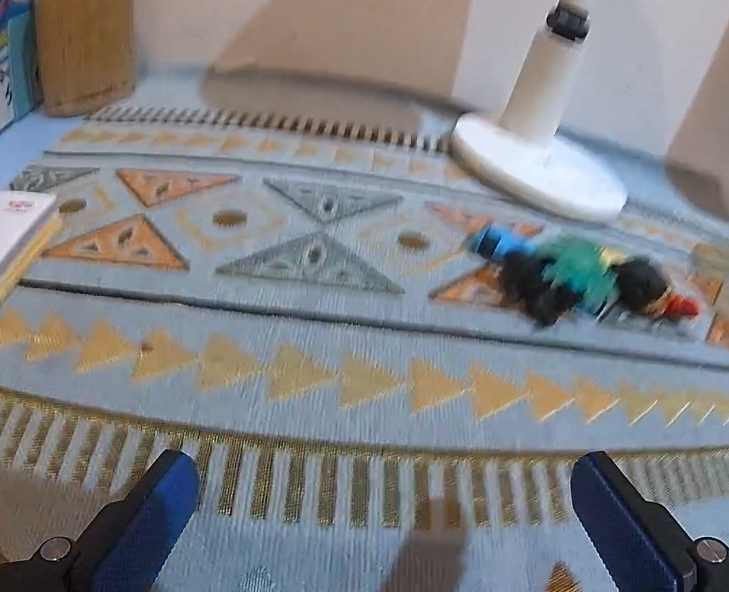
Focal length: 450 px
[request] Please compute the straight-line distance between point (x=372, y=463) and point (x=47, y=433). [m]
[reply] Somewhere around 0.118 m.
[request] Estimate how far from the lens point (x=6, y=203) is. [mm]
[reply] That's 183 mm.
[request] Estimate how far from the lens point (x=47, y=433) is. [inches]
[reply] It's roughly 4.9 in from the lens.
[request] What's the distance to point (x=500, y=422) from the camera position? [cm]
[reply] 16.4 cm from the camera.
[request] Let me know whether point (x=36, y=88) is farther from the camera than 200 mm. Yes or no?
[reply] yes
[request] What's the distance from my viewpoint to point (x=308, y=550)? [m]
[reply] 0.118 m or so.
